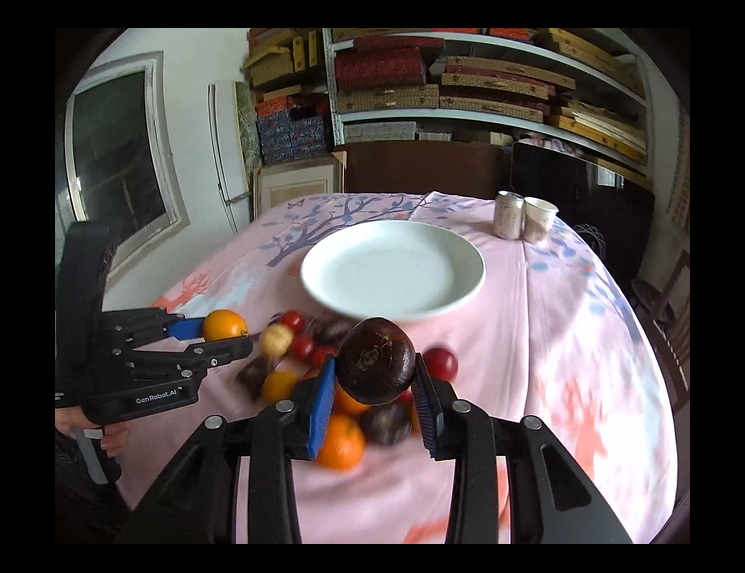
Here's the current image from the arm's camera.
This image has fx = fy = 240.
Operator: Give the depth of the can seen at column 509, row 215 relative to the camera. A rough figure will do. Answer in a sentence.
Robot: In this image, the depth of the can seen at column 509, row 215 is roughly 41 centimetres.
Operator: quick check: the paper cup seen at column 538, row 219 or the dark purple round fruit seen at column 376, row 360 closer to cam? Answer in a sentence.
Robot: Weighing the paper cup seen at column 538, row 219 against the dark purple round fruit seen at column 376, row 360 for camera distance, the nearer is the dark purple round fruit.
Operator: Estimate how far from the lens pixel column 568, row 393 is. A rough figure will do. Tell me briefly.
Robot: Pixel column 568, row 393 sits 18 centimetres from the camera.
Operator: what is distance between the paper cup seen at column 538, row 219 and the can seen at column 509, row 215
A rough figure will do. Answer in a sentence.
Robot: The segment joining the paper cup seen at column 538, row 219 and the can seen at column 509, row 215 has a length of 6 centimetres.
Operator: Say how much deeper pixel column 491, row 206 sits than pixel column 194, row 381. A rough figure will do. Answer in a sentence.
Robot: In this image, pixel column 491, row 206 is behind pixel column 194, row 381 by roughly 47 centimetres.
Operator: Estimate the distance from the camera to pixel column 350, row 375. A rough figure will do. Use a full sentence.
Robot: The camera's distance to pixel column 350, row 375 comes out to 12 centimetres.
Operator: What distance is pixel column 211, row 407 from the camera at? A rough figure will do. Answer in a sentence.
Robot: Seen from the camera, pixel column 211, row 407 lies at a depth of 20 centimetres.
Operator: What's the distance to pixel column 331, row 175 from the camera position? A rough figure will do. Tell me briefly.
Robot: Pixel column 331, row 175 sits 121 centimetres from the camera.
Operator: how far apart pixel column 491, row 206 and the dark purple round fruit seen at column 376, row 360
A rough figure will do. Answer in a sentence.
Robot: Taking depth into account, pixel column 491, row 206 and the dark purple round fruit seen at column 376, row 360 are 62 centimetres apart.
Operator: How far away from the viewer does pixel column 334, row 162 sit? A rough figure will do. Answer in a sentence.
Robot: In camera coordinates, pixel column 334, row 162 has a depth of 117 centimetres.
